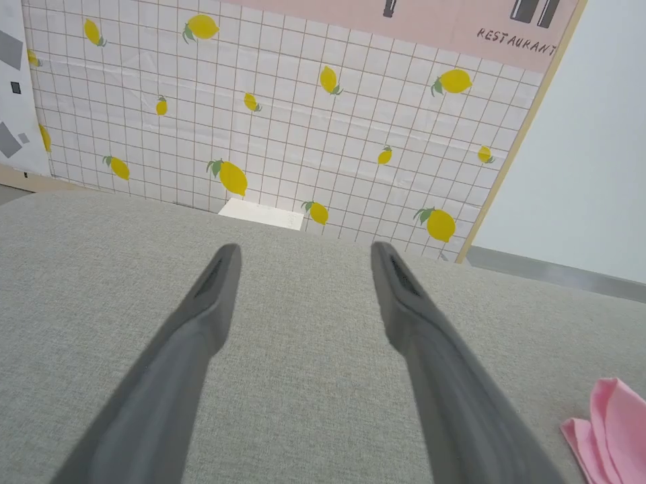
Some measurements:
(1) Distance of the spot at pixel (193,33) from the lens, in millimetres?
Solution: 674 mm from the camera.
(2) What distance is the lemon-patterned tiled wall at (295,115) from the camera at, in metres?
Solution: About 0.755 m from the camera.
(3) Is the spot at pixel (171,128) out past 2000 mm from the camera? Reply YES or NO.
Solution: NO.
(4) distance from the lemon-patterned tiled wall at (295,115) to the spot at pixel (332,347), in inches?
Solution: About 24.7 in, straight-line.
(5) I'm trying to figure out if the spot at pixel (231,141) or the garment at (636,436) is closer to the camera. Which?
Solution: The garment at (636,436).
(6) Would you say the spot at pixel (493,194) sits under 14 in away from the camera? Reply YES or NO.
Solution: NO.
